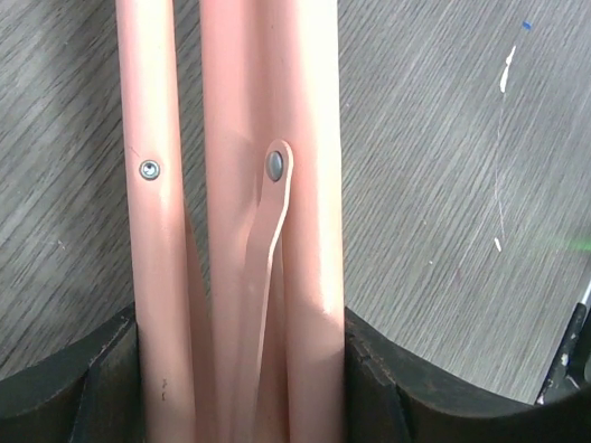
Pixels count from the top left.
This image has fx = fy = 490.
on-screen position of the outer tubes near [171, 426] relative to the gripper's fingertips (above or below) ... below
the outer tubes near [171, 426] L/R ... left
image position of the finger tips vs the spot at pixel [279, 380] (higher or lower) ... higher
